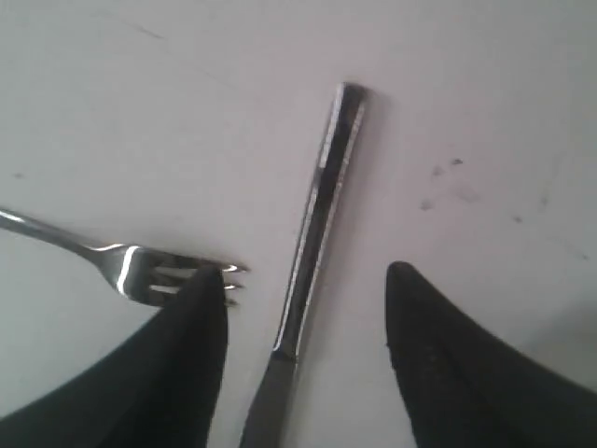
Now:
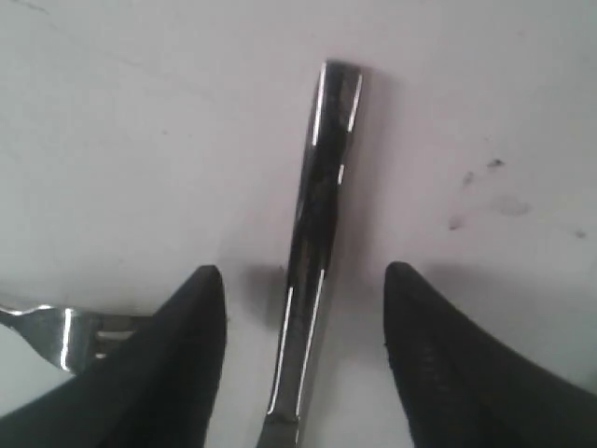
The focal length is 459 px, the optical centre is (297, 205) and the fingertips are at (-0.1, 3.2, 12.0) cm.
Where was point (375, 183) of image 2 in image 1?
[368, 172]
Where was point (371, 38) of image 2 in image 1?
[374, 66]
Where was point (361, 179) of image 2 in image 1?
[359, 171]
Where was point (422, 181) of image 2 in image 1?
[402, 172]
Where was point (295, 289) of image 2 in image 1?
[305, 252]
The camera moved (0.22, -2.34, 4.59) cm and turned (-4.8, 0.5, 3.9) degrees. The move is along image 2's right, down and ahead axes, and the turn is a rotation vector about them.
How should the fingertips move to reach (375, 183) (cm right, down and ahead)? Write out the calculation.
Match in image 1: (368, 172)
Lens distortion: small
Without the rotation = (368, 172) rotated by (4.8, -0.5, -3.9) degrees = (361, 128)
Parallax in y = 128 - 183 = -55 px
Pixels from centre = 128 - 205 = -77 px
Depth = (focal length * move down - pixels from centre * move ahead) / parallax = (459 * (-2.34) - (-77) * 4.59) / (-55) = (-1074.06 - (-353.43)) / (-55) = -720.63 / (-55) = 13.1 cm
Right of the camera = (x - centre x) * depth / focal length = (375 - 297) * 13.1 / 459 = 2.2 cm
Down from the camera = (y - centre y) * depth / focal length = (183 - 205) * 13.1 / 459 = -0.6 cm
Offset = (right, down, depth) - fingertips = (2.2, -0.6, 13.1) - (-0.1, 3.2, 12.0) = (2.3, -3.8, 1.1) cm
Between the fingers? no
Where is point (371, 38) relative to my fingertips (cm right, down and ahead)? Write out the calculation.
Match in image 1: (374, 66)
Lens distortion: small
Without the rotation = (374, 66) rotated by (4.8, -0.5, -3.9) degrees = (361, 18)
Parallax in y = 18 - 38 = -20 px
Pixels from centre = 18 - 205 = -187 px
Depth = (focal length * move down - pixels from centre * move ahead) / parallax = (459 * (-2.34) - (-187) * 4.59) / (-20) = (-1074.06 - (-858.33)) / (-20) = -215.73 / (-20) = 10.8 cm
Right of the camera = (x - centre x) * depth / focal length = (371 - 297) * 10.8 / 459 = 1.7 cm
Down from the camera = (y - centre y) * depth / focal length = (38 - 205) * 10.8 / 459 = -3.9 cm
Offset = (right, down, depth) - fingertips = (1.7, -3.9, 10.8) - (-0.1, 3.2, 12.0) = (1.8, -7.1, -1.2) cm
Between the fingers? no
